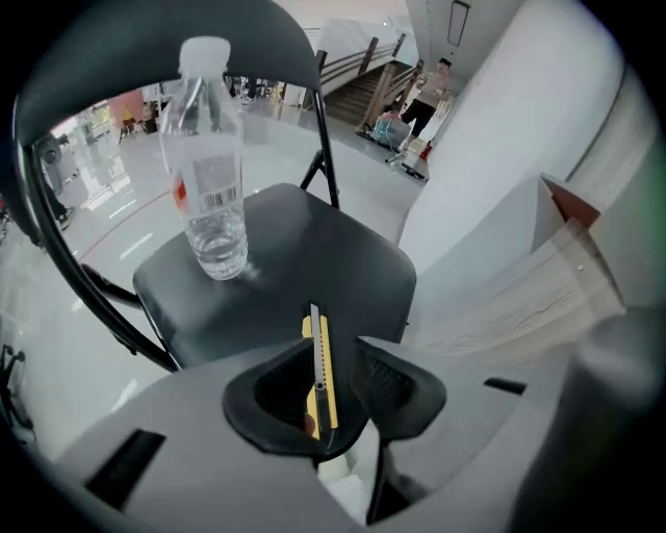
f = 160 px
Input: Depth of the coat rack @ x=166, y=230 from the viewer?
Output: not in the image
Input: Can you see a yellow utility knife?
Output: yes
